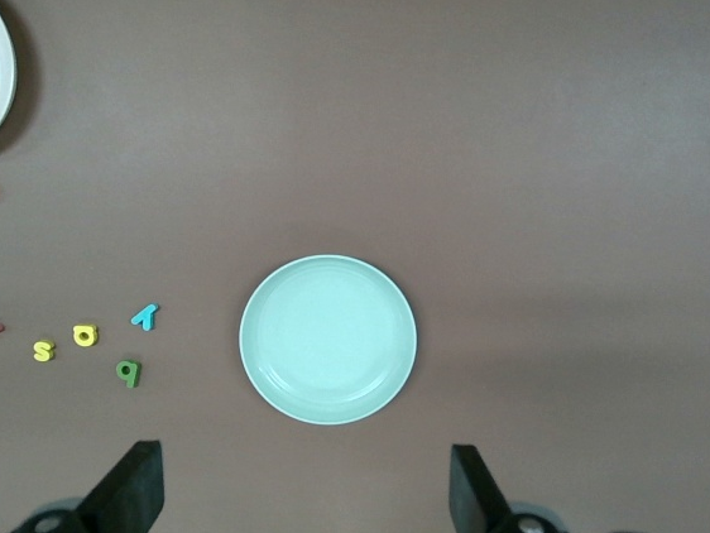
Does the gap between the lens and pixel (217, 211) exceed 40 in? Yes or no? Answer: No
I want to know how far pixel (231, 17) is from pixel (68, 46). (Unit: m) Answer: 0.179
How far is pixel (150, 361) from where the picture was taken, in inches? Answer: 22.6
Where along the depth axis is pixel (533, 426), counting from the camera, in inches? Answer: 23.0
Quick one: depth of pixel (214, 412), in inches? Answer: 23.0
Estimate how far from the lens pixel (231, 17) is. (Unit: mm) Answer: 514
